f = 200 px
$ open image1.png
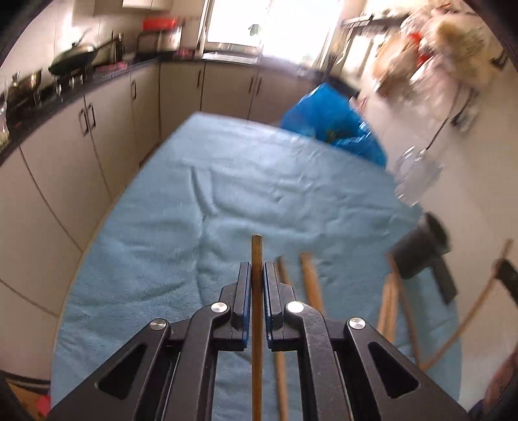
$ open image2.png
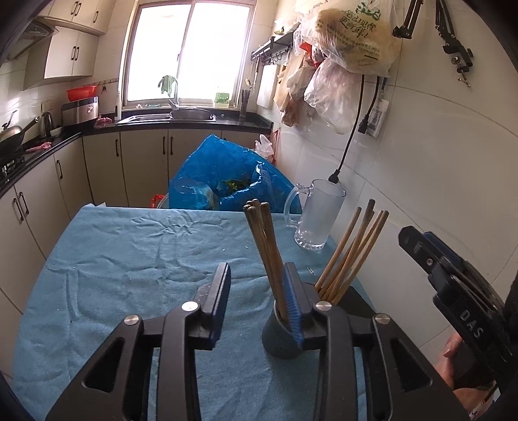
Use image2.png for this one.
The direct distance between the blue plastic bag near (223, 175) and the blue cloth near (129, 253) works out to 491 millimetres.
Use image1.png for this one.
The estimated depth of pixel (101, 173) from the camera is 832 millimetres.
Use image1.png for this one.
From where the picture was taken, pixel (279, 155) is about 415 millimetres away.
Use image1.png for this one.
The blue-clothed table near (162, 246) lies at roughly 224 millimetres from the camera.
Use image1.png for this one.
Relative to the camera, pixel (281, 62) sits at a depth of 1130 millimetres.
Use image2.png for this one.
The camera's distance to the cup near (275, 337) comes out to 219 millimetres.
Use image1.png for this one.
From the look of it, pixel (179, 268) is 212 millimetres from the camera.
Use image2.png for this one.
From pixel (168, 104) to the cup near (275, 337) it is 2012 millimetres.
